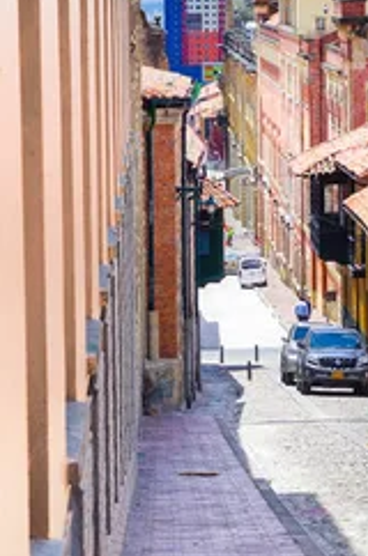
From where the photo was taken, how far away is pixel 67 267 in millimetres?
8815

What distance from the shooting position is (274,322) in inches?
2394

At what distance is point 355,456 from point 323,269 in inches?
1374

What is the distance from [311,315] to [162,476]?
38158mm

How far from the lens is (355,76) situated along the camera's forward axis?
5637 centimetres

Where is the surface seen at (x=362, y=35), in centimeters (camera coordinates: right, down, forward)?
(466, -635, 5588)

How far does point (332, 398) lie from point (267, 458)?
38.8ft

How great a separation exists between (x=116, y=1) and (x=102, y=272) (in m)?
8.34

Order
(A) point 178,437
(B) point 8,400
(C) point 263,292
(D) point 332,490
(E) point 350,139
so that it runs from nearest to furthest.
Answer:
(B) point 8,400 → (D) point 332,490 → (A) point 178,437 → (E) point 350,139 → (C) point 263,292

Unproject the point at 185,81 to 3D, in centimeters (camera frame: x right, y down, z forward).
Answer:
(2, -339, 3698)

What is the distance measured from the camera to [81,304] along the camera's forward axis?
9.34 m

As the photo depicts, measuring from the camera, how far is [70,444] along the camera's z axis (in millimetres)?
7538

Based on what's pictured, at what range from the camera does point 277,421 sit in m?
32.5

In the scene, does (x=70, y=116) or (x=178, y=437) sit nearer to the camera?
(x=70, y=116)

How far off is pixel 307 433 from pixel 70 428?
72.5 ft

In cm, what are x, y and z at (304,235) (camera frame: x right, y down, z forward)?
(364, -128, 6458)

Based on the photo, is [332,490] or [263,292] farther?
[263,292]

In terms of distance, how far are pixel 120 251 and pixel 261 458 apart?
8.97 m

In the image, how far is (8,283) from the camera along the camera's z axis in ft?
15.4

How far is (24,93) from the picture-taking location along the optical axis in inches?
248

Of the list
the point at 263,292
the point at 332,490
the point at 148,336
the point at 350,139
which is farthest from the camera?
the point at 263,292

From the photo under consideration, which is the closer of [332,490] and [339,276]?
[332,490]

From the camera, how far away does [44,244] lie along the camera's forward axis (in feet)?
20.4
